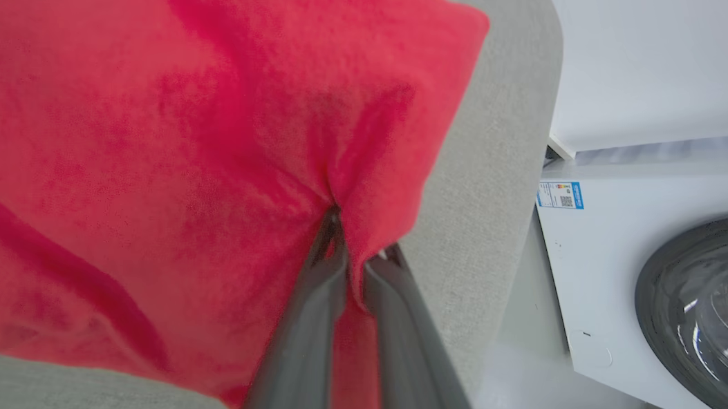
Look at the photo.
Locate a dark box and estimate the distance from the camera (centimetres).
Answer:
No dark box in view, so I can't say.
depth of the point at column 648, row 72
Give it in centimetres. No need to be exact.
Answer:
59 centimetres.
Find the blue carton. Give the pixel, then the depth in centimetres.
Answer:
I can't see the blue carton here.
Locate a washing machine and estimate the distance from the camera (centimetres).
Answer:
column 669, row 281, 69 centimetres
